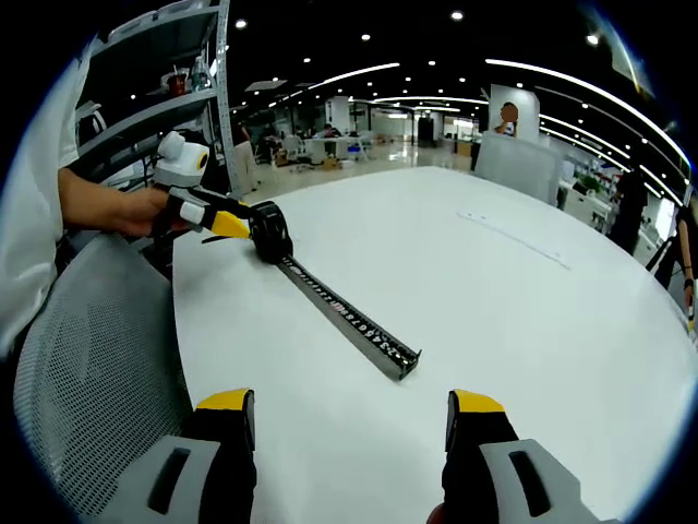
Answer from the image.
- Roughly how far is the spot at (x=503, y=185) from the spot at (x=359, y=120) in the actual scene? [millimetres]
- ~5611 millimetres
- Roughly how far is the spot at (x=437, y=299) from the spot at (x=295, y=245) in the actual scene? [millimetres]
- ~259 millimetres
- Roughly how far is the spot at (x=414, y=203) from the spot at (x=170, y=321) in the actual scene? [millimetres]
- ~565 millimetres
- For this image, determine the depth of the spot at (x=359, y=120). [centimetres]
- ~508.9 centimetres
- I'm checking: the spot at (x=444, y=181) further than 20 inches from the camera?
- yes
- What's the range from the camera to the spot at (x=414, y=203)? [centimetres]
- ~52.5 centimetres
